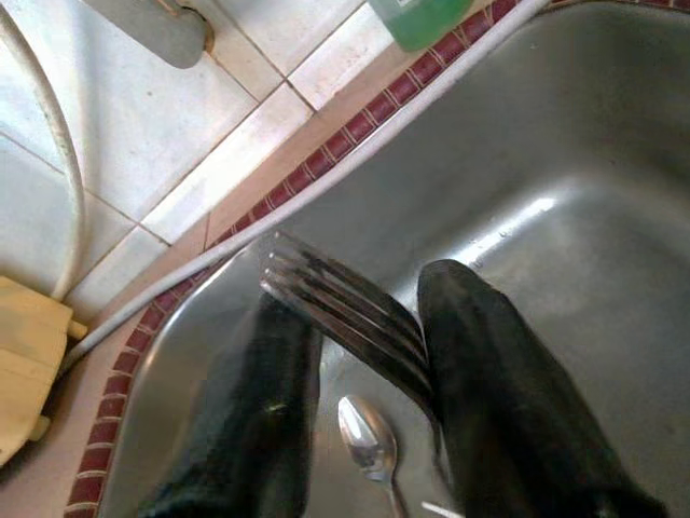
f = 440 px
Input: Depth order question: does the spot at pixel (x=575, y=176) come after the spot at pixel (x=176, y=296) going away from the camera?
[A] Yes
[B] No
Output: B
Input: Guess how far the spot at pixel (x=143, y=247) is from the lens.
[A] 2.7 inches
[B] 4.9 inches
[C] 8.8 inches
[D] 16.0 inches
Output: D
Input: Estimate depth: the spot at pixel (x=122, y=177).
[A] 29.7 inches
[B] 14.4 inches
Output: B
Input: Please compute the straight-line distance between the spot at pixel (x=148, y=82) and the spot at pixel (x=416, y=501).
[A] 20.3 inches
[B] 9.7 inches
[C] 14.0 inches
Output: C
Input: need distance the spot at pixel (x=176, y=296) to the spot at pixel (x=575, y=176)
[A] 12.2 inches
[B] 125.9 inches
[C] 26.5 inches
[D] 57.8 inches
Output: A
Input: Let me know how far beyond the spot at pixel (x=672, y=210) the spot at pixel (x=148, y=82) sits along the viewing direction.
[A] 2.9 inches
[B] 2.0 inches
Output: A
